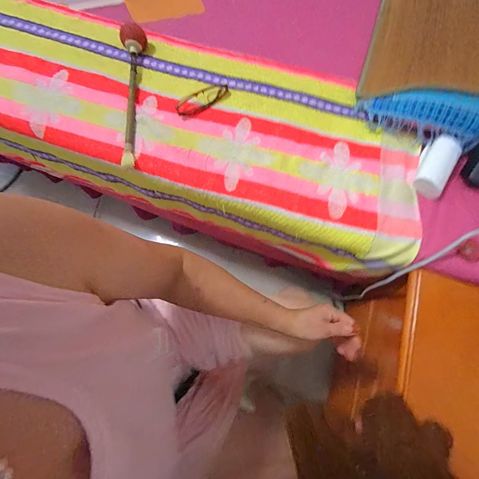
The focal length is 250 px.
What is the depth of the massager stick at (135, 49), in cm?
56.8
